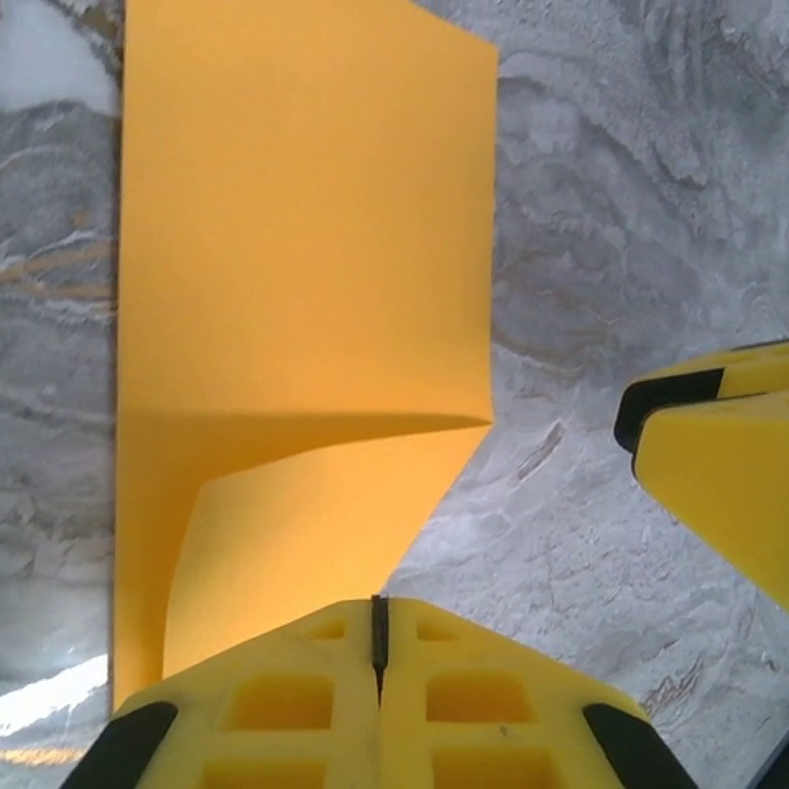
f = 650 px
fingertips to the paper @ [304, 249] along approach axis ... 6.3 centimetres.
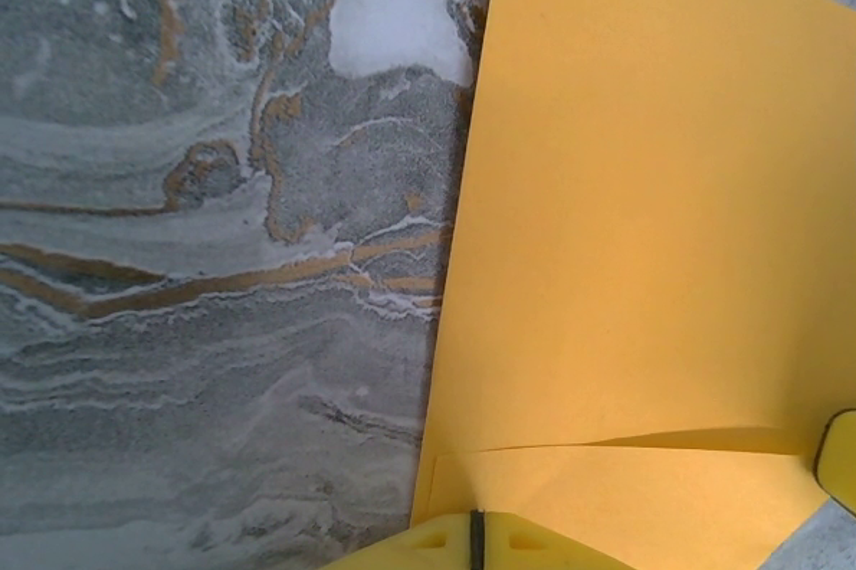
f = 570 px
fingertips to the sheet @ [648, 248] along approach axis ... 3.2 centimetres.
